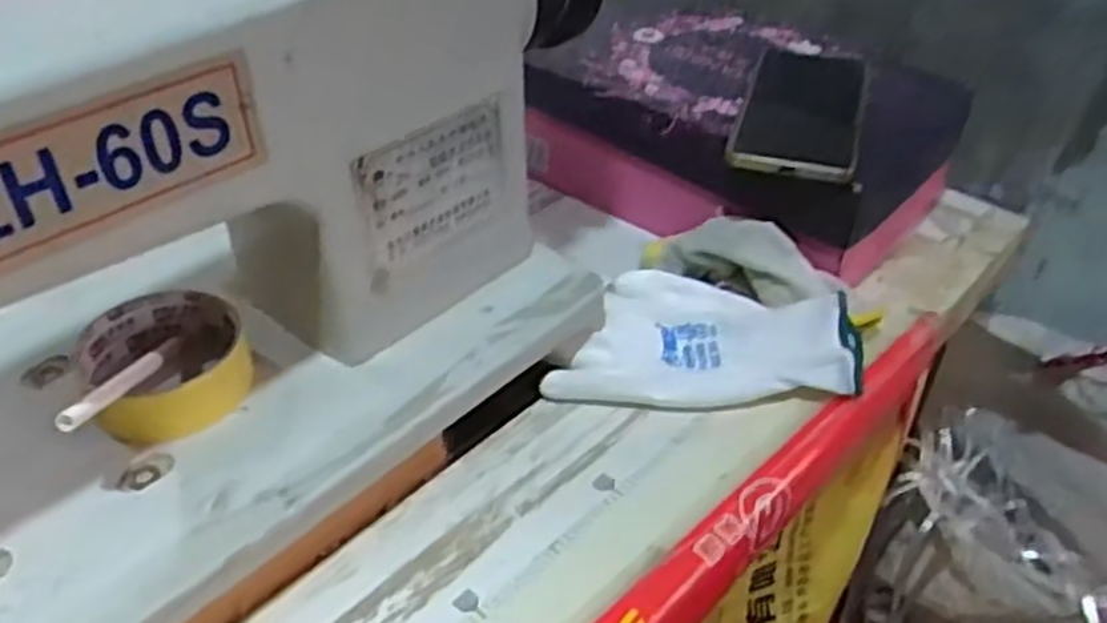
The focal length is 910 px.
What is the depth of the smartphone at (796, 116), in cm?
60.9
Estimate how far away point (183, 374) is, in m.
0.453
